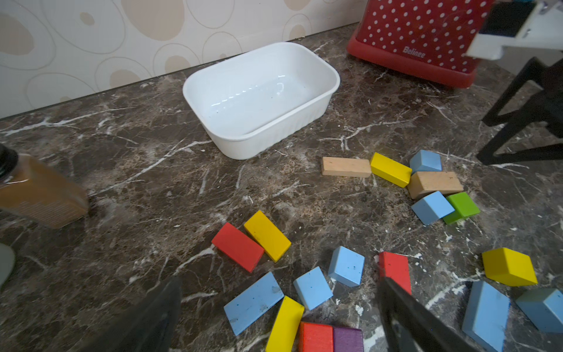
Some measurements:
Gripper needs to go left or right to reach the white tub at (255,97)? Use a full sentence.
Relative to the gripper, the white tub at (255,97) is on the left.
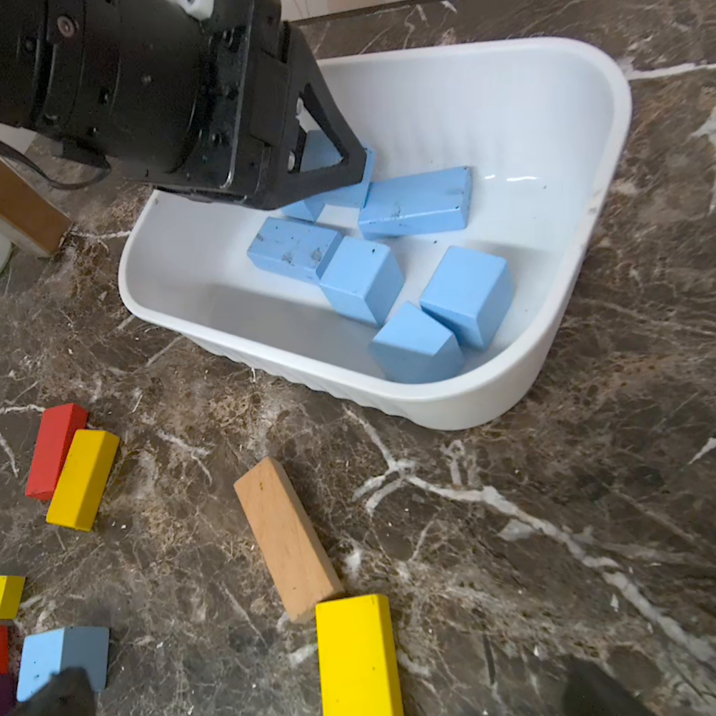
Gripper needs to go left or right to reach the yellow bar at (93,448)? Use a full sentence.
Relative to the gripper, the yellow bar at (93,448) is on the left.
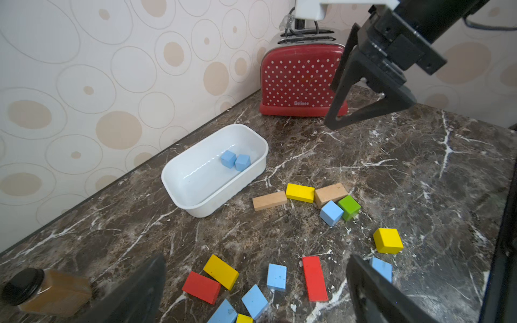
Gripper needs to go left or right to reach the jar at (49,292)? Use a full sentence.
Relative to the gripper, the jar at (49,292) is on the left.
